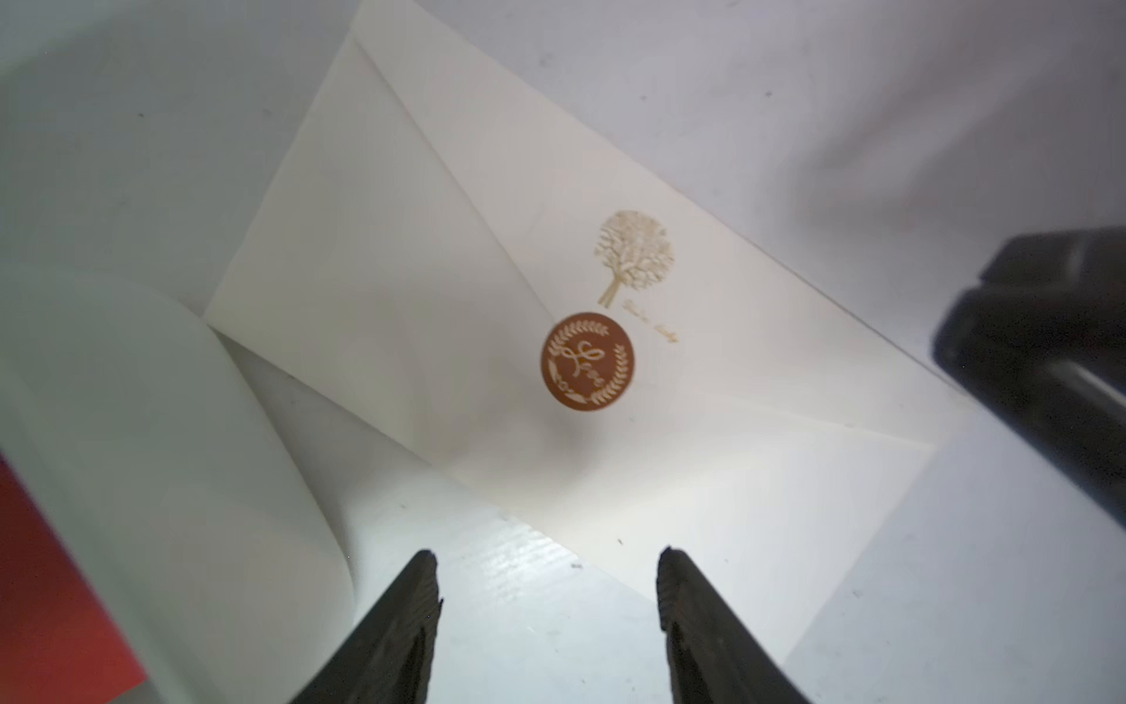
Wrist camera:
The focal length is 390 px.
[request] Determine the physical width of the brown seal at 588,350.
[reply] 1.2 inches.
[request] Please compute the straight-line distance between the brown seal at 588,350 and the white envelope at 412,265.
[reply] 2.4 inches.
